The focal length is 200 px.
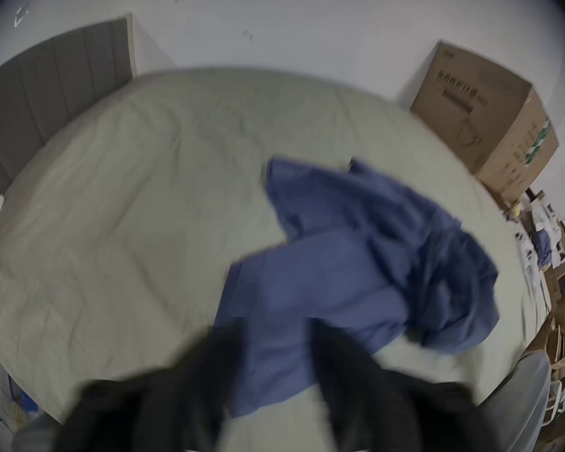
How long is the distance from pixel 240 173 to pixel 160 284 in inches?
7.10

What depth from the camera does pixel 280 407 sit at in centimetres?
12.2

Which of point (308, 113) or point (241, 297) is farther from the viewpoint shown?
point (308, 113)

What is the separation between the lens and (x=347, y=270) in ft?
0.630

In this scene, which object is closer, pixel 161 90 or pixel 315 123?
pixel 315 123

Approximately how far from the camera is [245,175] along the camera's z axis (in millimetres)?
275

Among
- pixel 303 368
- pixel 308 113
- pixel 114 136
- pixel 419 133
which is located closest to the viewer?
pixel 303 368

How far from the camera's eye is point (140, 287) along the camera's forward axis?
0.524 ft

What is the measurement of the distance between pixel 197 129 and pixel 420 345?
484 mm

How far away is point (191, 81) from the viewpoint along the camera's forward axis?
554 mm

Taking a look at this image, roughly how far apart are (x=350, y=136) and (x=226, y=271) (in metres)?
0.391

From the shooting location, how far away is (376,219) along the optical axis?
23.5 cm

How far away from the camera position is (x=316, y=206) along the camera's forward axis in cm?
25.4

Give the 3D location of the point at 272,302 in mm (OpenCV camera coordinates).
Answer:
(-8, 68, 170)

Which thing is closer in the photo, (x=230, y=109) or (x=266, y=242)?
(x=266, y=242)

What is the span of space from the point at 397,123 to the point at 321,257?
674 millimetres

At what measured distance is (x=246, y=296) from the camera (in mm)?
173

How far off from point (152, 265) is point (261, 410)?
16.9cm

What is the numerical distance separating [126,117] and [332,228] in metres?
0.539

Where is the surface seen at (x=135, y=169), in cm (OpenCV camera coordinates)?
(-22.9, -9.2, 25.3)

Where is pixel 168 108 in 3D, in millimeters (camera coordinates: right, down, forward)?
(-278, -295, 393)

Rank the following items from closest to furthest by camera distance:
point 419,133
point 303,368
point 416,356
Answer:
point 303,368 < point 416,356 < point 419,133

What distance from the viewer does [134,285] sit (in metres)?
0.159
